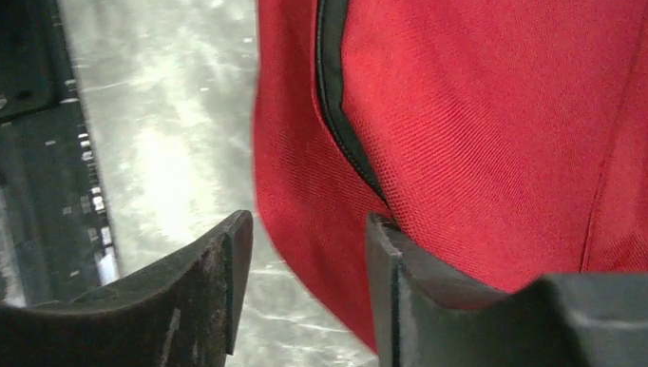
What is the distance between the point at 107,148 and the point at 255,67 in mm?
112

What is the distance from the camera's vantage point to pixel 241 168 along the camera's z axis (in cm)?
27.3

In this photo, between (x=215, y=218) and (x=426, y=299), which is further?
(x=215, y=218)

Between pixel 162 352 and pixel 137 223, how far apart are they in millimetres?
221

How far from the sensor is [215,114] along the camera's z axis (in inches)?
10.81

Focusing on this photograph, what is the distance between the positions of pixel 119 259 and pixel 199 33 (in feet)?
0.521

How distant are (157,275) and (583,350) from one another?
8.2 cm

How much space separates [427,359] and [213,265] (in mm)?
58

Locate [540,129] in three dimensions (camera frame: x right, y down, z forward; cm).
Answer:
(9.2, -2.3, 17.4)

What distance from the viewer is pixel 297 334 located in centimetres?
26.9

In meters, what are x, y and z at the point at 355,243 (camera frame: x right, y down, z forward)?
(0.012, 0.022, 0.151)

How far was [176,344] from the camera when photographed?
0.077m

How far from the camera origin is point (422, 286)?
80mm

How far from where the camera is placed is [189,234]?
0.271 meters

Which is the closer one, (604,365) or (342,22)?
(604,365)

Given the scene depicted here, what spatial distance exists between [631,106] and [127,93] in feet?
0.954

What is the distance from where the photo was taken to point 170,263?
0.100 meters

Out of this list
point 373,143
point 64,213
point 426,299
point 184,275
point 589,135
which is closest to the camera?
point 426,299

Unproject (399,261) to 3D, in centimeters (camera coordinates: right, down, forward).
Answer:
(1.7, 1.8, 9.6)

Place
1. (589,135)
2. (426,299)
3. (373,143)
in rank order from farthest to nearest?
(589,135) → (373,143) → (426,299)

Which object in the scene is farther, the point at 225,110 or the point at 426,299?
the point at 225,110

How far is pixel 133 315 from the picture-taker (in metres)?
0.062

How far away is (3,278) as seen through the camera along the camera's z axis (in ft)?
0.858
